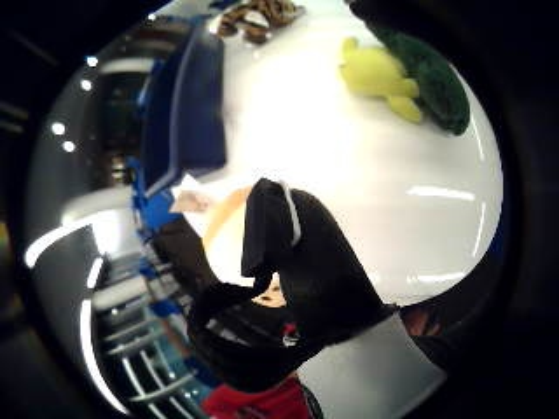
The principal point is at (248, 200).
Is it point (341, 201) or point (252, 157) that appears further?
point (252, 157)

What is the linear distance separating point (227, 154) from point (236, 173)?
0.037 m

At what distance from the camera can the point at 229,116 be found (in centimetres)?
19.8

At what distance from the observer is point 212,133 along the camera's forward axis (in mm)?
186

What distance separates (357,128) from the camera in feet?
0.337

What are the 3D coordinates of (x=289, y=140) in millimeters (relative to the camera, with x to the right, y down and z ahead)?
(49, -72, 151)

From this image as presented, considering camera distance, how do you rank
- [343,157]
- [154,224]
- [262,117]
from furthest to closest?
1. [154,224]
2. [262,117]
3. [343,157]

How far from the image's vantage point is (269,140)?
165mm

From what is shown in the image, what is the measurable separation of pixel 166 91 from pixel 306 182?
47.0 centimetres

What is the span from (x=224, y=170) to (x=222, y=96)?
0.442 ft

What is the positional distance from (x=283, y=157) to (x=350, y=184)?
82mm

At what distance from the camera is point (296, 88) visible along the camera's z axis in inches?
5.07

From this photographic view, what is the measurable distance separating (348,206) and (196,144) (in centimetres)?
19.8

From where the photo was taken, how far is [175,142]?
0.131 m

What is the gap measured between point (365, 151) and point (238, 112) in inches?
7.06

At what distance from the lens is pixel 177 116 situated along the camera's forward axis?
132 millimetres

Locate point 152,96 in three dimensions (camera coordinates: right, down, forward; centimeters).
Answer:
(-27.7, -30.2, 27.4)

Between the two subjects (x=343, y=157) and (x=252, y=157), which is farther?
(x=252, y=157)

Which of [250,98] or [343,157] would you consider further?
[250,98]

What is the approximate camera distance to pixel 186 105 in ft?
0.484

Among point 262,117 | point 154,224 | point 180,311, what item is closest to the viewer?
point 262,117

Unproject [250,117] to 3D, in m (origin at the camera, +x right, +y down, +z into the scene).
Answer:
(0.003, -0.119, 0.176)

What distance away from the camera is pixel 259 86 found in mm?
156
